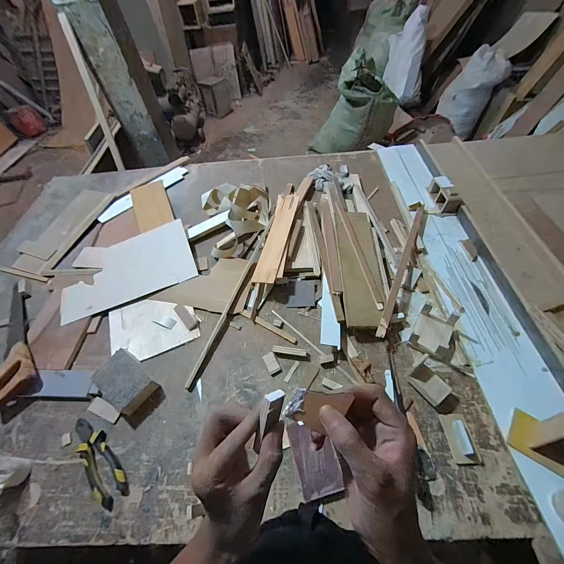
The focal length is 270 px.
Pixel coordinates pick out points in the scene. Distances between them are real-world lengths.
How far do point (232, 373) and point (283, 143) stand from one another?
2.524 metres

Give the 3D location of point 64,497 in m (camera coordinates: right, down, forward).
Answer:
(-0.427, 0.423, 0.533)

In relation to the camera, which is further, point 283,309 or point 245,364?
point 283,309

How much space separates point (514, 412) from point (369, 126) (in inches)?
79.13

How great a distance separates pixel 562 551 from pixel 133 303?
0.990m

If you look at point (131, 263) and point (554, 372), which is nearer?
point (554, 372)

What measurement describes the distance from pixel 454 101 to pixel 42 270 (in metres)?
2.819

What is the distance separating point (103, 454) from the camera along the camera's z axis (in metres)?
0.561

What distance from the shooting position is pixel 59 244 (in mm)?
913

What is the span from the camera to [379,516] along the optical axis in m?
0.192

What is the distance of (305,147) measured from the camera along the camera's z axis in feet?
8.506

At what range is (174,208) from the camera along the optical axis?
100.2cm

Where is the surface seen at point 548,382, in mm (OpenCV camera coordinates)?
(557, 210, 568)

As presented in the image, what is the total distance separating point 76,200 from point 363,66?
188.7 cm

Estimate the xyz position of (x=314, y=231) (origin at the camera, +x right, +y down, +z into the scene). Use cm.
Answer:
(10.1, -15.8, 85.1)

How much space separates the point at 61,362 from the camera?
2.237 feet

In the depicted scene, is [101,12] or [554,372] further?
[101,12]

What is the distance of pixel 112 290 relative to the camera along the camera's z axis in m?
0.804

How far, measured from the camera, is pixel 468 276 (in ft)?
2.438

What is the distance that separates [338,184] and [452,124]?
1826 mm

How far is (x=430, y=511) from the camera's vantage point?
475mm

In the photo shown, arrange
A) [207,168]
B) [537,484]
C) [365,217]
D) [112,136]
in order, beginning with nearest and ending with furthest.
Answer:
[537,484]
[365,217]
[207,168]
[112,136]

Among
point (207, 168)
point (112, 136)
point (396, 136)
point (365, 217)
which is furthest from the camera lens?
point (396, 136)
